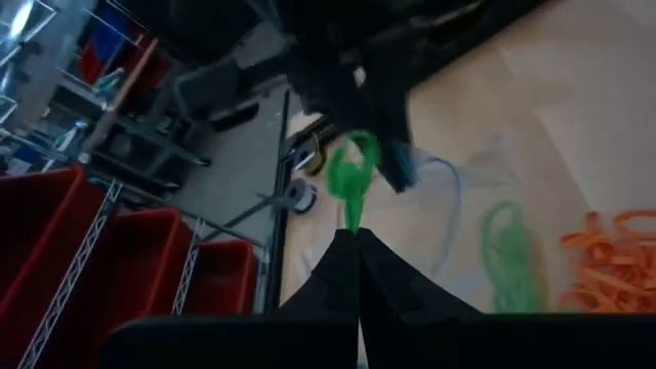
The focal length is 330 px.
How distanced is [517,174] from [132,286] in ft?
4.333

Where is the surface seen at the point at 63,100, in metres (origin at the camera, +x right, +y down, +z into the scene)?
(-3.049, -0.986, 3.743)

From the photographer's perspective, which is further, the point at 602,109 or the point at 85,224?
the point at 85,224

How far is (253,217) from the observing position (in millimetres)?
2365

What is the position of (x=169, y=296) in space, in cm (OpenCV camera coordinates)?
(-56.1, 38.2, 115.1)

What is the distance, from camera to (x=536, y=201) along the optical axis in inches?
14.35

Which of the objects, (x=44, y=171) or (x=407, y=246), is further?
(x=44, y=171)

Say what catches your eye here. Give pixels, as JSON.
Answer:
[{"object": "green rubber band", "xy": [354, 177]}]

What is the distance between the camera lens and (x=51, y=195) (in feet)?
3.645

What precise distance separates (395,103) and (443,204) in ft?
0.988

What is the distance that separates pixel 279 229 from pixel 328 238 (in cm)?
14.2

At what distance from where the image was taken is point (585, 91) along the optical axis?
0.381m

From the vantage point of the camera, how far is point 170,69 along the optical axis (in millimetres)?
3886

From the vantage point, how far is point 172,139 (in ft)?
12.360

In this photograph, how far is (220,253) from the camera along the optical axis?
151.4 cm

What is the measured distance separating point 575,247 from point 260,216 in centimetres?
211.7

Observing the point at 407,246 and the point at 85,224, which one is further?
the point at 85,224

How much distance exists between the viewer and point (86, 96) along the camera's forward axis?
3787mm
